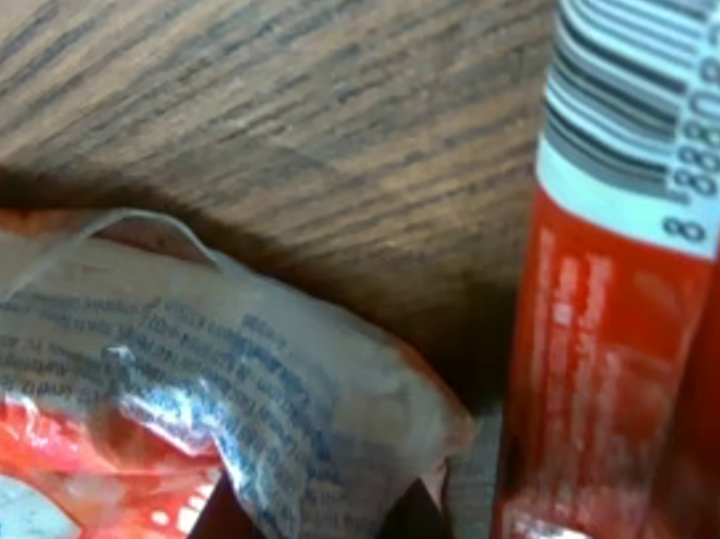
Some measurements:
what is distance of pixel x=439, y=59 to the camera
7 cm
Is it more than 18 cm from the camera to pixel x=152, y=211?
no
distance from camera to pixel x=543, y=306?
7 cm
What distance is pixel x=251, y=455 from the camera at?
8 cm
